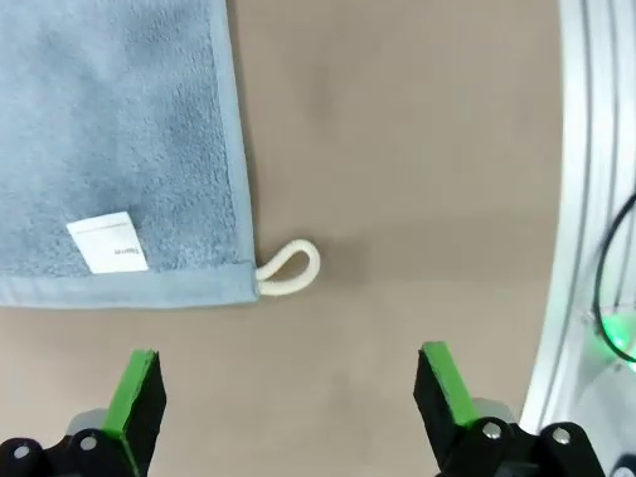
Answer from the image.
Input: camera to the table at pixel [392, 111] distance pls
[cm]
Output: 19.0
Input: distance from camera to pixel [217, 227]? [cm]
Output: 20.4
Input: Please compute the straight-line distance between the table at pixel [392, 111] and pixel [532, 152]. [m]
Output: 0.070
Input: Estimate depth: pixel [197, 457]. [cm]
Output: 25.2
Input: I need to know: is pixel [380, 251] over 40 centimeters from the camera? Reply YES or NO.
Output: NO
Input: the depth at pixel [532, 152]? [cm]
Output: 19.6
